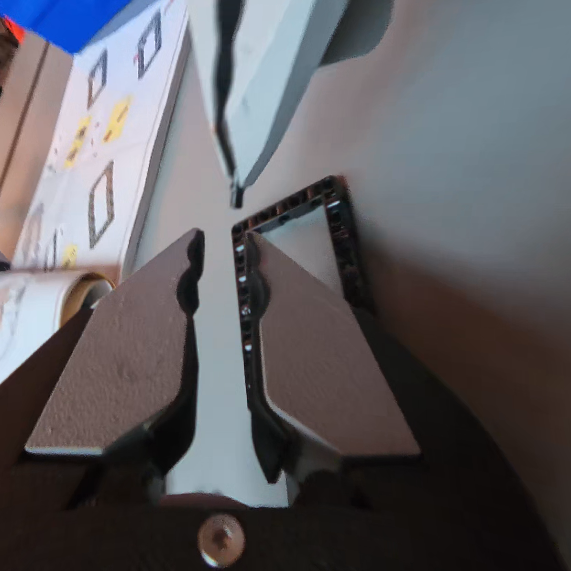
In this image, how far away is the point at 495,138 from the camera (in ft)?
0.463

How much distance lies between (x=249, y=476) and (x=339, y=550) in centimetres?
11.2

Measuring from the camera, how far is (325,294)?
0.338 ft

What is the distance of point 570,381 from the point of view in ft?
0.378

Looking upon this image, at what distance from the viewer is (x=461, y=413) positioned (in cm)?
7.7

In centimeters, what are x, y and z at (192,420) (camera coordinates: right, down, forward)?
(-1.9, 2.7, 7.6)

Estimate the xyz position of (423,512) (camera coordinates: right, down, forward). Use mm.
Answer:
(19, 33, 61)

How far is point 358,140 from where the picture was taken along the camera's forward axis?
0.558 feet

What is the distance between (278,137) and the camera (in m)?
0.125

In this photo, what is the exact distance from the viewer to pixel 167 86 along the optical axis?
0.261 meters

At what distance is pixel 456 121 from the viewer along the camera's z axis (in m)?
0.150

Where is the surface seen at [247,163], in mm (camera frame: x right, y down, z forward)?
(-14, -42, 129)

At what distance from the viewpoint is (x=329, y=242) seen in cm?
16.3

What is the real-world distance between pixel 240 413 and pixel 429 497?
4.38 inches
